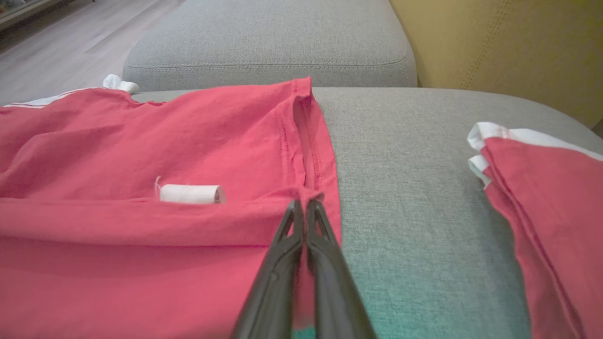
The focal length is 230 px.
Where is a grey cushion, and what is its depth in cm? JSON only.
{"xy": [224, 41], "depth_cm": 38.9}
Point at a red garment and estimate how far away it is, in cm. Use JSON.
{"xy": [134, 280], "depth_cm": 11.5}
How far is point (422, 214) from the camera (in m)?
0.145
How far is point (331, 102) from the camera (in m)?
0.236
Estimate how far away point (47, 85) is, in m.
1.078
